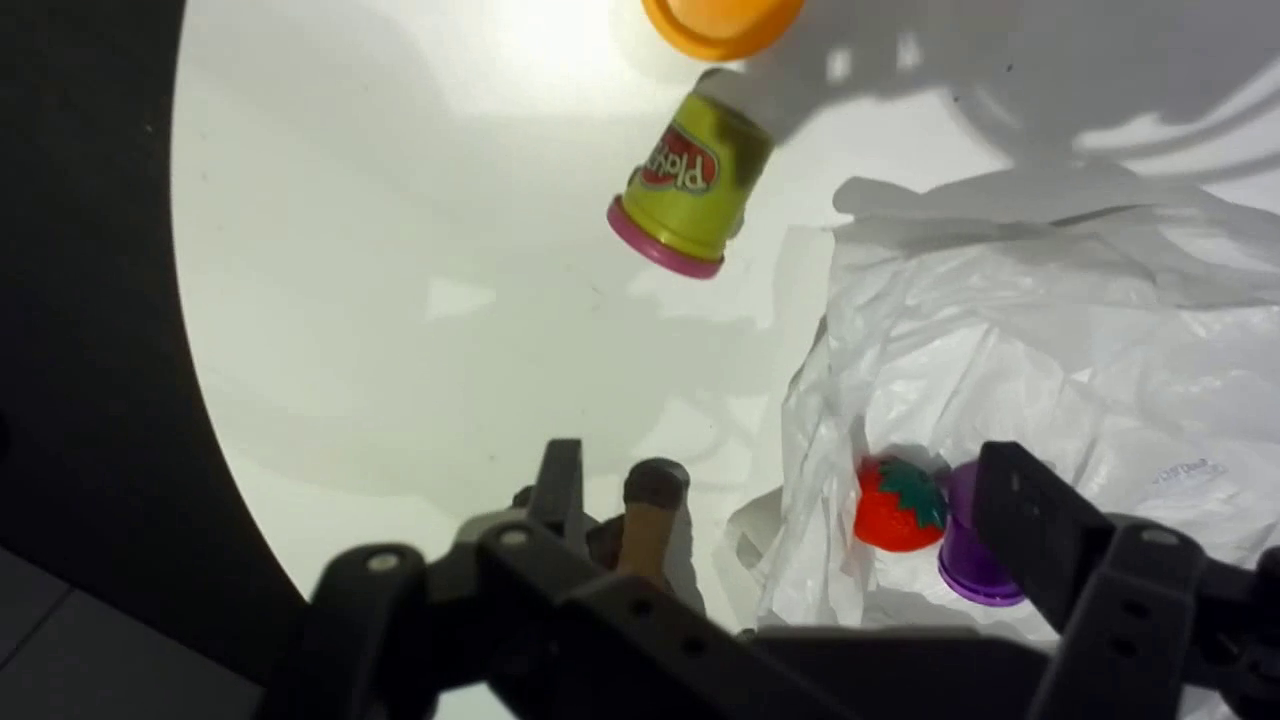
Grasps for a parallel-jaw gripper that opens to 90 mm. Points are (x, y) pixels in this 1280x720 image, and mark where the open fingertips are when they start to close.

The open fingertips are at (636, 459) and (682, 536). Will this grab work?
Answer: Yes

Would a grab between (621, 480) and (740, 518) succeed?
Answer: No

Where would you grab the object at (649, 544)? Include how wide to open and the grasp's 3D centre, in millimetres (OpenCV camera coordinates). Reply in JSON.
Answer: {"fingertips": [[605, 491], [700, 507]], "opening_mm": 52, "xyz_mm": [5, 73, 395]}

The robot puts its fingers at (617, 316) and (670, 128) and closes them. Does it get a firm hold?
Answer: No

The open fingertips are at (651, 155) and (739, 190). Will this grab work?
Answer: No

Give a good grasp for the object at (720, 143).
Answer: [[620, 134], [768, 210]]

